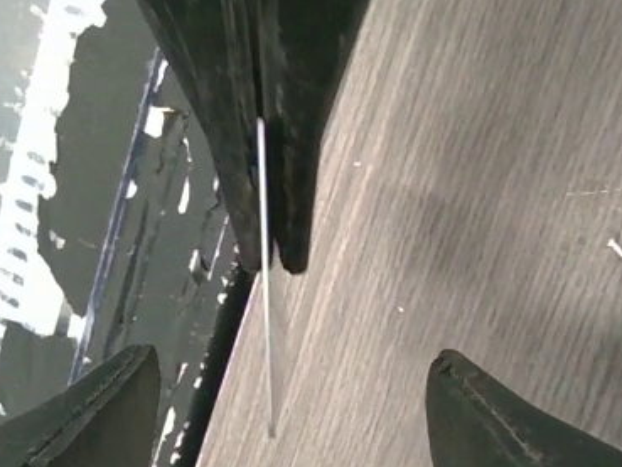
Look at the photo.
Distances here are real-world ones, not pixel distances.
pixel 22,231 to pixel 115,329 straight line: 66 mm
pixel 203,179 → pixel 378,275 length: 82 mm
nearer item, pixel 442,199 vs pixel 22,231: pixel 442,199
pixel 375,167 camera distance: 256 mm
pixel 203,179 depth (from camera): 287 mm
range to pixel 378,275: 255 mm
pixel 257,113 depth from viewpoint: 126 mm
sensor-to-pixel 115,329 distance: 304 mm
